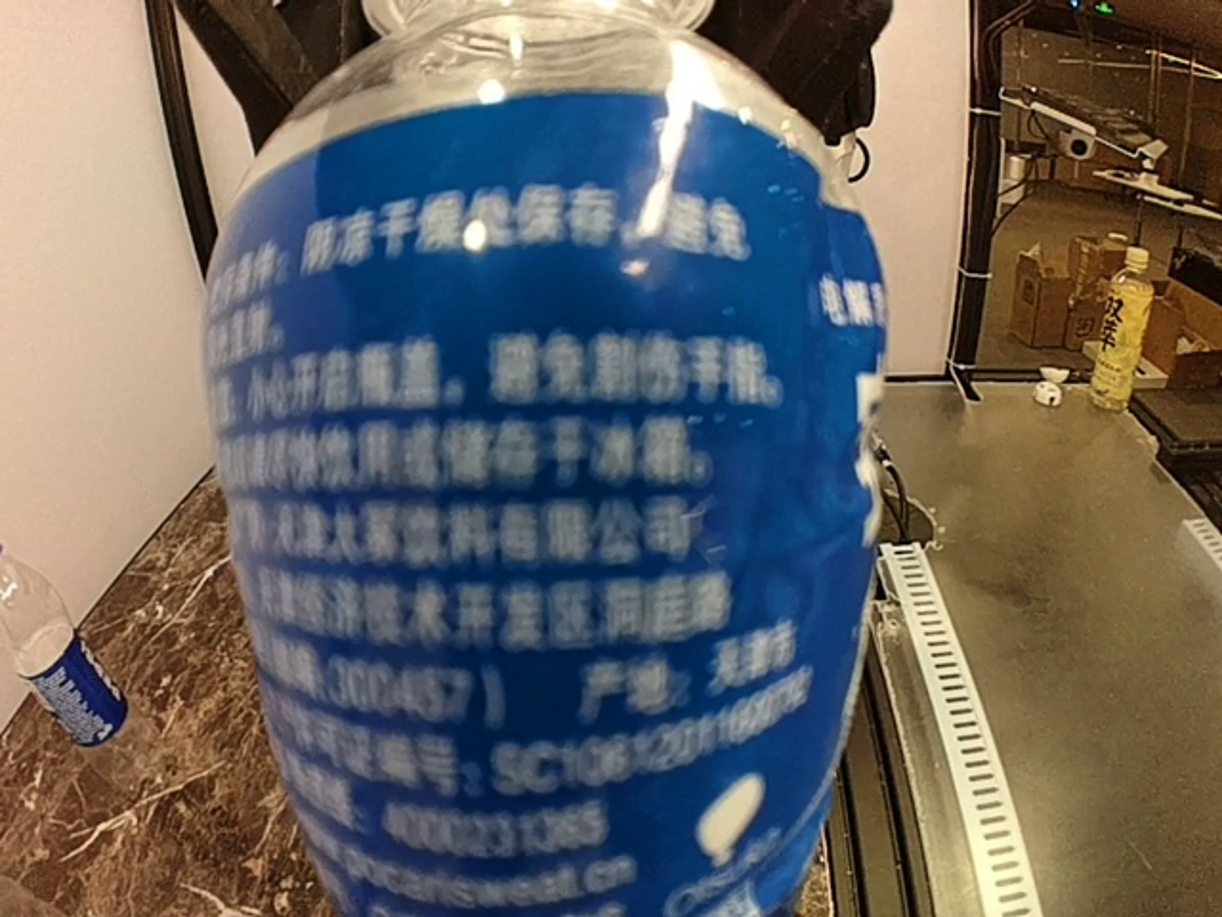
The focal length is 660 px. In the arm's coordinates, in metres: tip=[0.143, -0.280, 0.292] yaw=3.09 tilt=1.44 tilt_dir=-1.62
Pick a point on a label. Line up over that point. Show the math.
Label: at (79, 692)
Where the gripper would land: (611, 807)
Error right in the picture ≈ -0.362 m
Error up in the picture ≈ 0.144 m
Picture right, in the arm's axes = (cos(yaw), sin(yaw)) = (cos(3.09), sin(3.09)) = (-0.999, 0.052)
Picture up, in the arm's axes = (-sin(yaw), cos(yaw)) = (-0.052, -0.999)
Move = error right × picture right + error up × picture up = -0.362 × (-0.999, 0.052) + 0.144 × (-0.052, -0.999) = (0.354, -0.163) m
Goal = tip + move = (0.143, -0.280) + (0.354, -0.163) = (0.497, -0.443) m
Distance to move = √(0.354² + (-0.163)²) = 0.390 m
Lined up already (within 0.02 m)? 0.390 ≥ 0.02, so no
